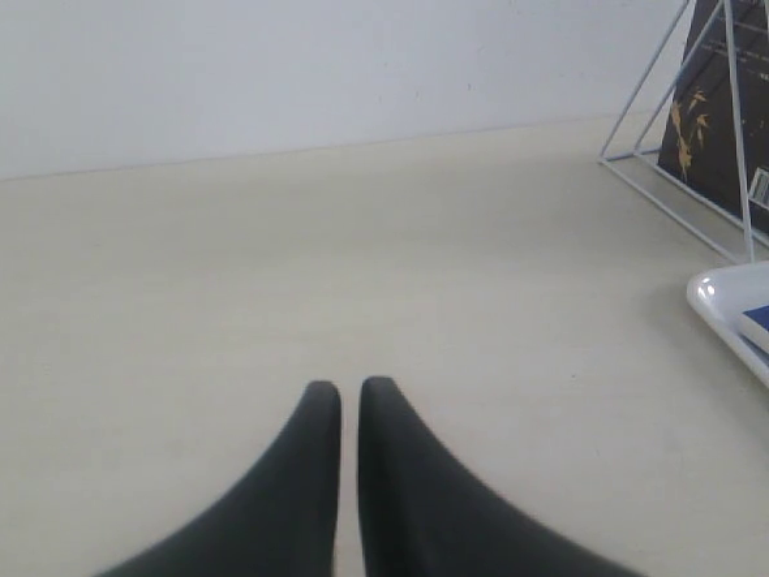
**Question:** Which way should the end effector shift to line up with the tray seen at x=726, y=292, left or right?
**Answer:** right

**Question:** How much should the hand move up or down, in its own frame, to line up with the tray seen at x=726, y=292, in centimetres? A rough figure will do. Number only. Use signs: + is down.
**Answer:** 8

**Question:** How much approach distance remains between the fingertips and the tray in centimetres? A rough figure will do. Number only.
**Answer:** 28

